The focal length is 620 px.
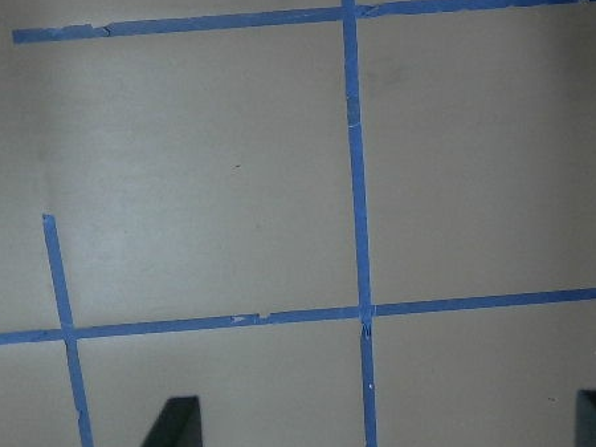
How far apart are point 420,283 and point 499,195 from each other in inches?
3.80

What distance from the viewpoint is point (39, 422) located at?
556 mm

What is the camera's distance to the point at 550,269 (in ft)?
1.64

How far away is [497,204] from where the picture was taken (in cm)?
48.7

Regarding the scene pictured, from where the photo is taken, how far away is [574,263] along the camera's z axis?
1.636 ft

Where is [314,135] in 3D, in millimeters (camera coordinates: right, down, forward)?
(13, -68, 476)

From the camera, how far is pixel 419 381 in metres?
0.53

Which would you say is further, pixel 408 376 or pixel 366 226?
pixel 408 376

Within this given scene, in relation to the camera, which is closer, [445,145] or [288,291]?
[445,145]

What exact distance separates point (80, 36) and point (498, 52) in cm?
31.4

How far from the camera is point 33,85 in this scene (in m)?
0.47

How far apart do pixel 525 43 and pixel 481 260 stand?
0.577ft

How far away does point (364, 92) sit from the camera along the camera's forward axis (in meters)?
0.47

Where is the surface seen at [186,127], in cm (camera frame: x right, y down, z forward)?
(-8.6, -7.4, 47.8)

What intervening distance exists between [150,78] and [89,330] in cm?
21.5

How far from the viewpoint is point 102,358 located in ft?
1.76

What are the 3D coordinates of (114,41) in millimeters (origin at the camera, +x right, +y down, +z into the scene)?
(-136, -135, 461)

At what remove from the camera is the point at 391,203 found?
1.607 feet

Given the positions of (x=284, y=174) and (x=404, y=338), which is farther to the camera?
(x=404, y=338)

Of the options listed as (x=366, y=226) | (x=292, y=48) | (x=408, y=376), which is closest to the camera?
(x=292, y=48)

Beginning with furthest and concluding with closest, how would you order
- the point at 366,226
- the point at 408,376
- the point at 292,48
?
the point at 408,376 → the point at 366,226 → the point at 292,48

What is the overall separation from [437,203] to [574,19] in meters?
0.17

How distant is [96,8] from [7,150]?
13.0 centimetres
